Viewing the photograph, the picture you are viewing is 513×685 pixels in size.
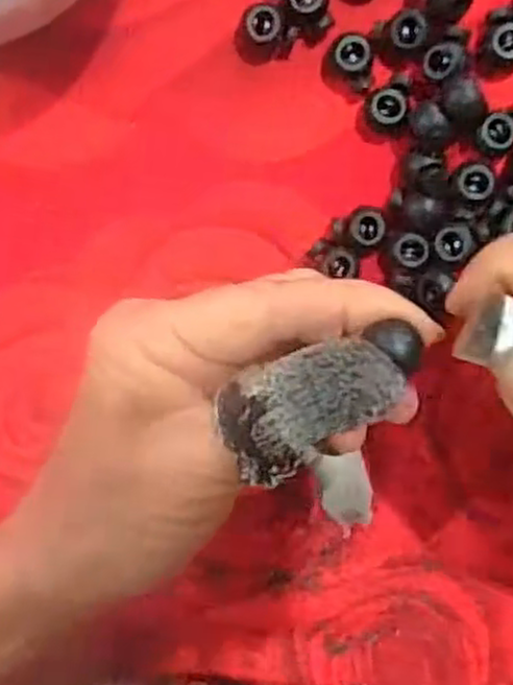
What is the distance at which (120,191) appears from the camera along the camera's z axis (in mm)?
272

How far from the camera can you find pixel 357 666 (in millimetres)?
282

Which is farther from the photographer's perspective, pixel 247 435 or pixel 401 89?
pixel 401 89

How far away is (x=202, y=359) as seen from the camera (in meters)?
0.201

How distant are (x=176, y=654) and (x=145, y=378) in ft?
0.436

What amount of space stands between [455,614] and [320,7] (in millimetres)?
215

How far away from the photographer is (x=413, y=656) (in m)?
0.280

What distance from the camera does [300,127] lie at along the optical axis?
0.878ft

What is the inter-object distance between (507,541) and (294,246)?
0.420ft

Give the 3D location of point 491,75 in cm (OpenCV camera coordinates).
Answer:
(7.8, -8.9, 25.7)

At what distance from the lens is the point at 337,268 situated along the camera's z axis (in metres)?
0.269

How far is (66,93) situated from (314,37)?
0.088 metres

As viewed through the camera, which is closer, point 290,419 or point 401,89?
point 290,419

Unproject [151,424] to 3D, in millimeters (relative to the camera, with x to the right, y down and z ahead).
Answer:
(-27, 21, 200)

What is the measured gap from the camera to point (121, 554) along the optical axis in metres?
0.197

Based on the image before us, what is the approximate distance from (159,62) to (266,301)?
115 mm

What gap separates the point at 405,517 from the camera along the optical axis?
28.1 cm

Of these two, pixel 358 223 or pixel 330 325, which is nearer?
pixel 330 325

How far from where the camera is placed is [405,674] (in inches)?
11.02

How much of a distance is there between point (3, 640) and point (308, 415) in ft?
0.392

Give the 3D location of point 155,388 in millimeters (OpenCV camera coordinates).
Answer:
(-26, 12, 200)
